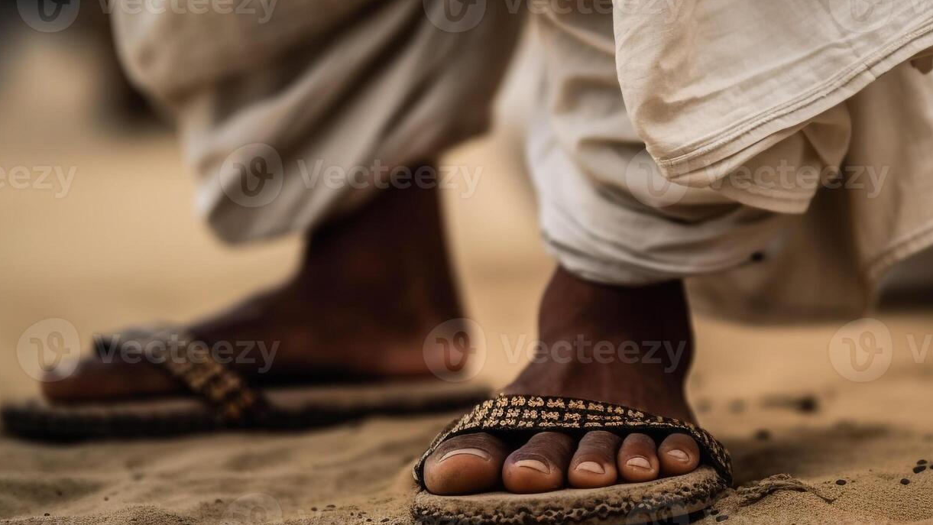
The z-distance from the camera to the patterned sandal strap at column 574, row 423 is 567 millimetres.
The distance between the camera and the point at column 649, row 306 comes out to 612 millimetres.
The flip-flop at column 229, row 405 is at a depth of 710 millimetres.
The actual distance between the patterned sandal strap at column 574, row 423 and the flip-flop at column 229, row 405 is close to 220 millimetres.
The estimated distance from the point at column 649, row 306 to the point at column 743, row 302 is 83 millimetres.
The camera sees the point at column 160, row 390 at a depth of 716 millimetres.
